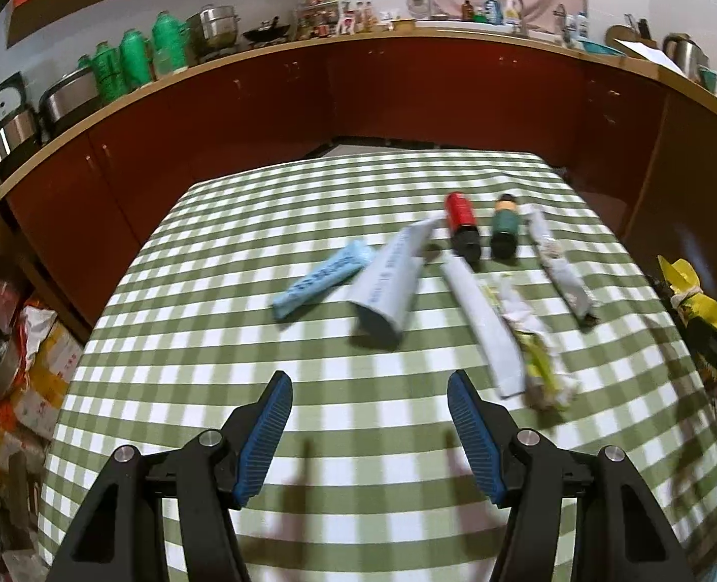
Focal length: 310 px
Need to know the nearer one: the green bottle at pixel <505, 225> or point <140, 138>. The green bottle at pixel <505, 225>.
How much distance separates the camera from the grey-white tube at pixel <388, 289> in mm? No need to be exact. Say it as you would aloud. One hundred sixty-nine millimetres.
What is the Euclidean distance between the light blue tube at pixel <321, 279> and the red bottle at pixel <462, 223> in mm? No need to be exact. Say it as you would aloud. One hundred eight millimetres.
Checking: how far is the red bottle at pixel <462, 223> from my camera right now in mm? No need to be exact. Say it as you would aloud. Two hundred fifteen millimetres.
